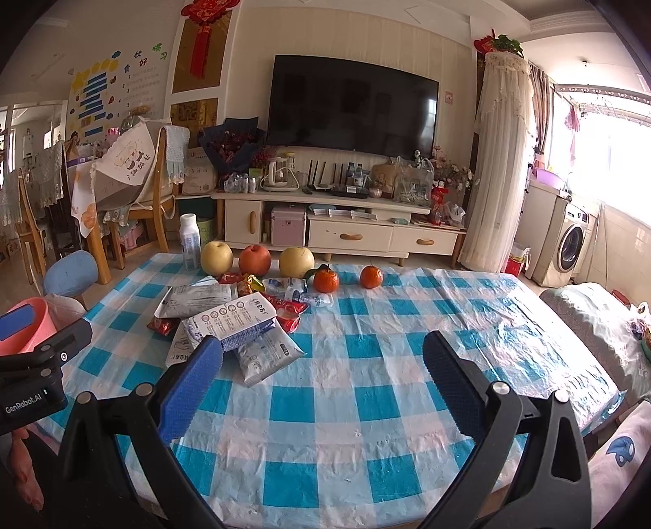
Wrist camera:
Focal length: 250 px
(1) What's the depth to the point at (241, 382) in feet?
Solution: About 1.0 ft from the camera.
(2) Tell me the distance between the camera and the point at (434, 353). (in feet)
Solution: 0.3 ft.
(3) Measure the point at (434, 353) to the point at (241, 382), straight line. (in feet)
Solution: Looks like 0.9 ft.
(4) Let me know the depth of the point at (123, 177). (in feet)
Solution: I'd say 3.2 ft.
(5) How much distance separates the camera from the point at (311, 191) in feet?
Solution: The point at (311, 191) sits about 5.4 ft away.
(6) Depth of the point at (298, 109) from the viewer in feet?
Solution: 4.8 ft.
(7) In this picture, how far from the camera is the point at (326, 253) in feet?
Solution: That's 5.5 ft.
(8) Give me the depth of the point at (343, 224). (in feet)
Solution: Approximately 5.2 ft.
